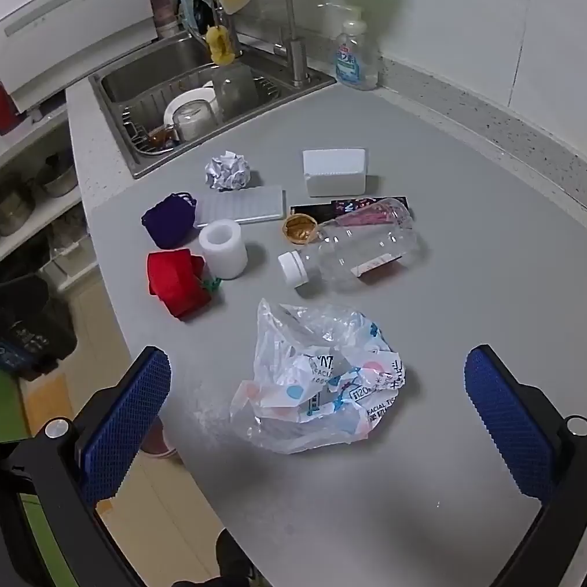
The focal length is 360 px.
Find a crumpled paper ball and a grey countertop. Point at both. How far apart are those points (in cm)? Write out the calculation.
Crumpled paper ball: pixel (229, 171), depth ≈ 40.3 cm
Grey countertop: pixel (517, 277), depth ≈ 32.7 cm
Gap across the image ≈ 33.5 cm
Depth gap = 40.3 - 32.7 = 7.6 cm
Total distance = √(gap across the image² + depth gap²) = √(33.5² + 7.6²) = 34.4 cm
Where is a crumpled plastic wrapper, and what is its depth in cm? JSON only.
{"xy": [316, 380], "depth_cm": 24.9}
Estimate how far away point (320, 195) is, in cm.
41.6
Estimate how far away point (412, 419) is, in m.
0.258
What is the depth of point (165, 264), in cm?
31.3
